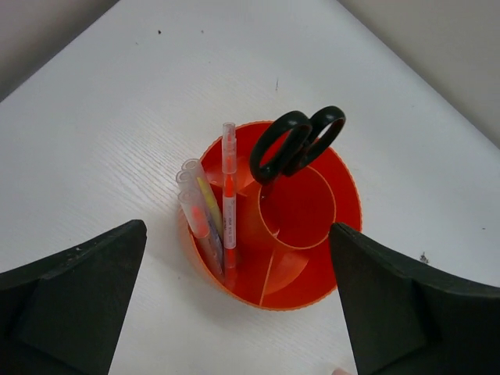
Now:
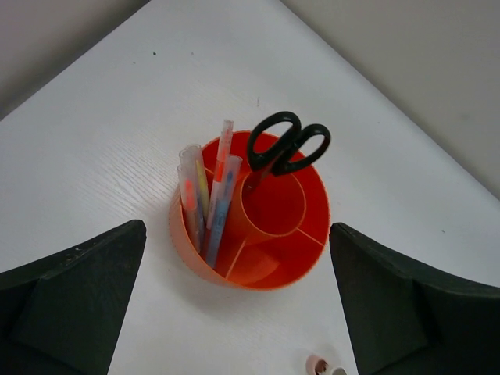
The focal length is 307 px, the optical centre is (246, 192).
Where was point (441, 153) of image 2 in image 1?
[482, 140]
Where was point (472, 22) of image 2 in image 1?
out of view
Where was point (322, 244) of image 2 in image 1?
hidden
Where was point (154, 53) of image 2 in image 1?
[159, 32]
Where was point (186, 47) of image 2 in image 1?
[195, 24]
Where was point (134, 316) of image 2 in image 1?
[141, 329]
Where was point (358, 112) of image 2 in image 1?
[390, 95]
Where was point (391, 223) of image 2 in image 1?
[426, 220]
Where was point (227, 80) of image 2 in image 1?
[242, 61]
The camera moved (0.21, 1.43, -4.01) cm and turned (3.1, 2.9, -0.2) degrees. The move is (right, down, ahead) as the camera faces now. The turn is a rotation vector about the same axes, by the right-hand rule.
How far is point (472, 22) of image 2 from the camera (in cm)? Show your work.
Same point in image 1: out of view, so can't triangulate
Depth: about 39.7 cm
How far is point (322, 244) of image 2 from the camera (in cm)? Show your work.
Same point in image 1: hidden, so can't triangulate
Depth: about 29.1 cm
